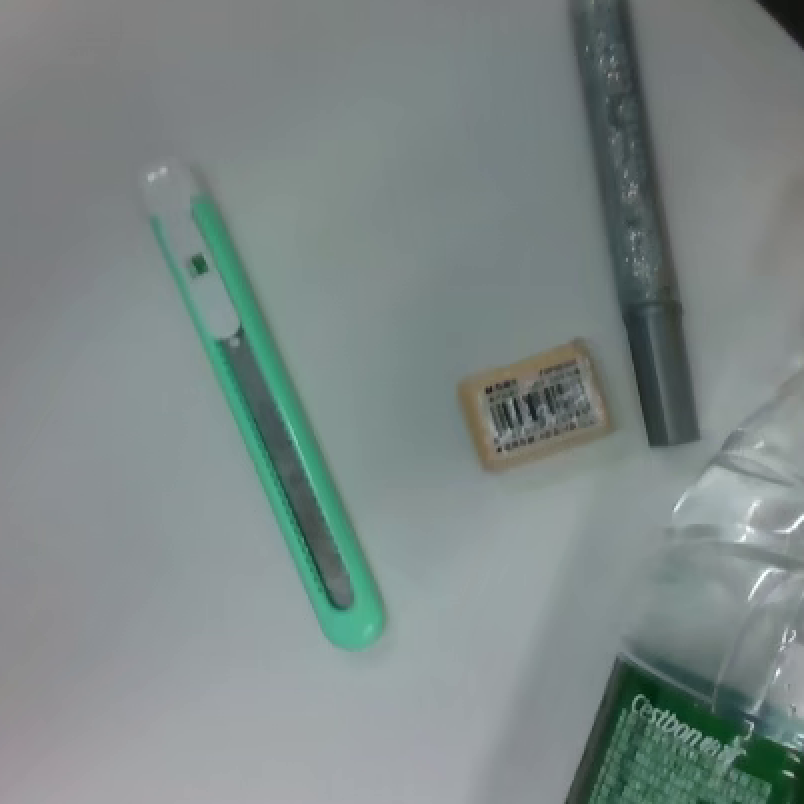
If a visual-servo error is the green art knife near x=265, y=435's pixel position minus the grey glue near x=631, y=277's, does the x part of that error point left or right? left
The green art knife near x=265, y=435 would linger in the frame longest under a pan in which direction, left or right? left
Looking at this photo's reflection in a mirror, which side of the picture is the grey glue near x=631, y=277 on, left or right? left
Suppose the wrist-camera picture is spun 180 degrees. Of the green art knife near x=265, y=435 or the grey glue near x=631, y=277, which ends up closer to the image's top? the green art knife
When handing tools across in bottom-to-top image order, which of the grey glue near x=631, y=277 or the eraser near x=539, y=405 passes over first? the eraser
